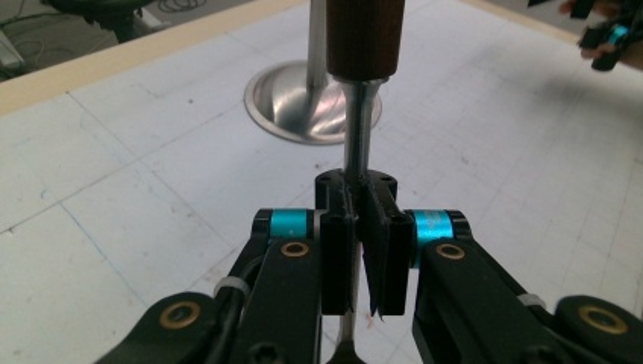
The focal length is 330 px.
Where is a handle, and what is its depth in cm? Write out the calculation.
Pixel: (364, 20)
Endpoints: (328, 40), (399, 40)
Apparent size = 399 - 328 = 71 px
True size ≈ 1.9 cm
Depth = focal length * true size / apparent size = 330 * 1.9 / 71 = 8.8 cm
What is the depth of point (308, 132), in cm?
31.9
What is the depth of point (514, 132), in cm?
35.9
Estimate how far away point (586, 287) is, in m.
0.25
